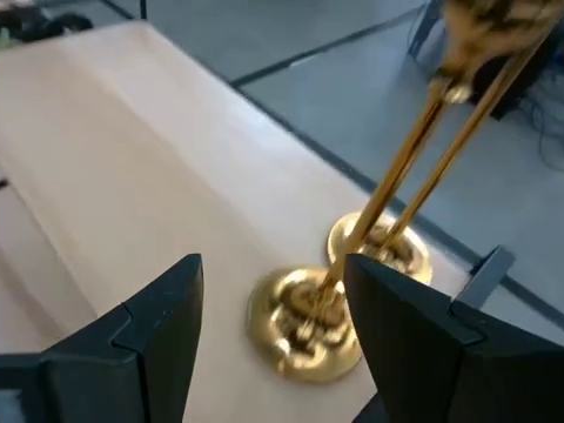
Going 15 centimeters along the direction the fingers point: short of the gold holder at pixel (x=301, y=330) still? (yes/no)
No

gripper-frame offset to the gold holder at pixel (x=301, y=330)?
1.7 centimeters to the right, 6.8 centimeters down and 6.2 centimeters forward

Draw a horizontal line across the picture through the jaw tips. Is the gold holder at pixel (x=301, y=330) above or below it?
Below

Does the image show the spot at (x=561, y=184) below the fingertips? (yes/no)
No

